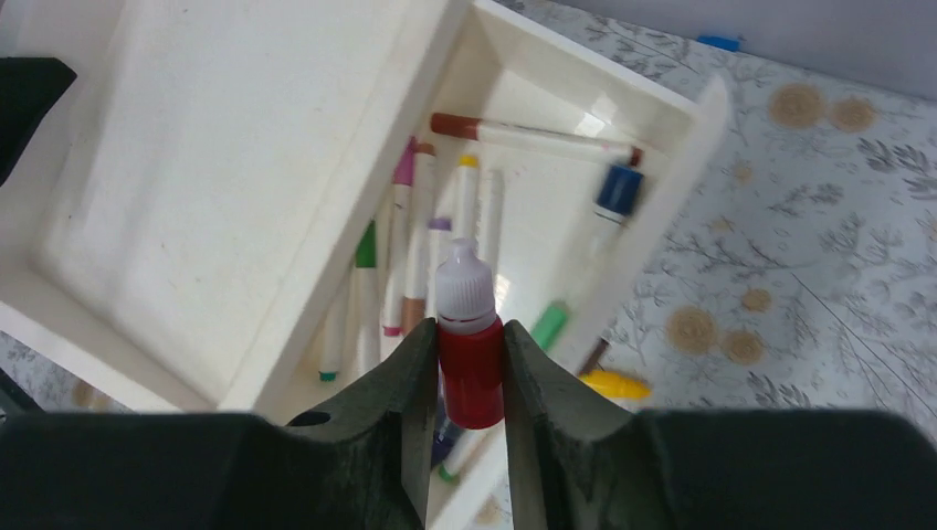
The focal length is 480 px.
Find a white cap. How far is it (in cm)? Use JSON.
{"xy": [466, 314], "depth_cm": 12.9}
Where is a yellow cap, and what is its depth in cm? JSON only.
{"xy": [625, 385], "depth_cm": 39.3}
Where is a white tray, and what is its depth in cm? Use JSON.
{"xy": [180, 237], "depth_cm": 24.7}
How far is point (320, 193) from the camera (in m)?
0.23
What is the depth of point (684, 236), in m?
0.40
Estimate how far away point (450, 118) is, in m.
0.28
